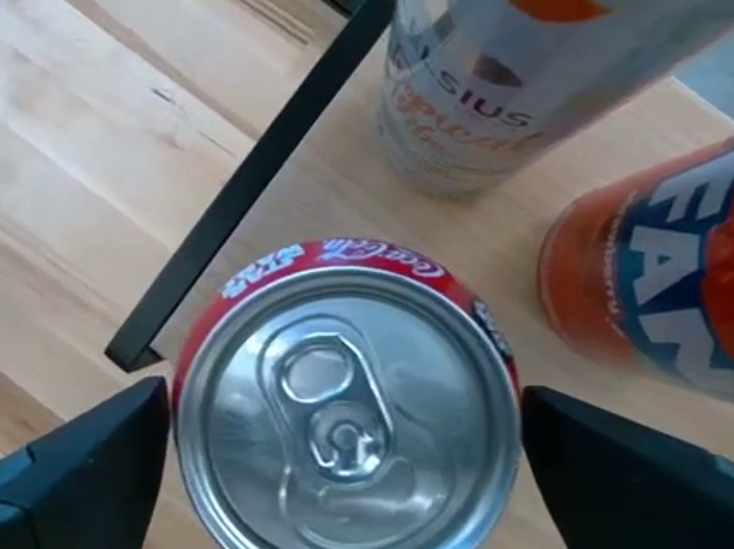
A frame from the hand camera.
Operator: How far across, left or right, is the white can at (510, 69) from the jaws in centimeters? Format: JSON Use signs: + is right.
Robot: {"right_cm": 2.3}
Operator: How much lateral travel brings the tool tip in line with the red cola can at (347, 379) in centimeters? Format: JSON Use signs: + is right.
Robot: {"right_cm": -0.3}
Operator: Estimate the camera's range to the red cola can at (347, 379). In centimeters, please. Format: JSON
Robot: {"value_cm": 9.5}
